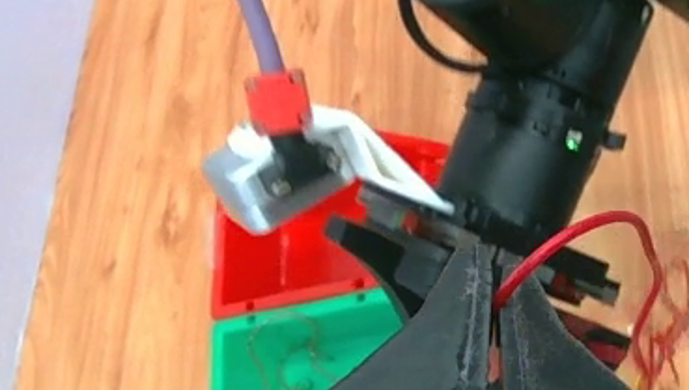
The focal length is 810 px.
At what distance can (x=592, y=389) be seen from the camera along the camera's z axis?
0.274ft

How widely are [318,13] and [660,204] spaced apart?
380mm

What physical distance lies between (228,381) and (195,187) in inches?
9.06

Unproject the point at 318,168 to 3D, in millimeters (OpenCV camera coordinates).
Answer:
(-7, -9, 275)

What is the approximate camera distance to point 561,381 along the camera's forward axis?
0.09 metres

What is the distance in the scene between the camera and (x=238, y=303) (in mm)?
619

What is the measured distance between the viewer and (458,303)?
0.12m

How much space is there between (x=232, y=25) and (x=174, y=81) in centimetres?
8.0

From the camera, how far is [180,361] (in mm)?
724

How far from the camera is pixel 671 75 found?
587 millimetres

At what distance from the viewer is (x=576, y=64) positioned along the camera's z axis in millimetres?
288

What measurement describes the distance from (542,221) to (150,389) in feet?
1.69

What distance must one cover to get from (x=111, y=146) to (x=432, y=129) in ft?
1.14

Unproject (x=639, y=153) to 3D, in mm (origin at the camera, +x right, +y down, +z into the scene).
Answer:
(222, -31, 580)

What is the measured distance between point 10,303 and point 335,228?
57.4 centimetres

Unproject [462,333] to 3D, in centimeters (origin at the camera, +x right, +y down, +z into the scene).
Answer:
(1.5, 1.8, 10.3)

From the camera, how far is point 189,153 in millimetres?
798

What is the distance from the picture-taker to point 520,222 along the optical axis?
0.29 m
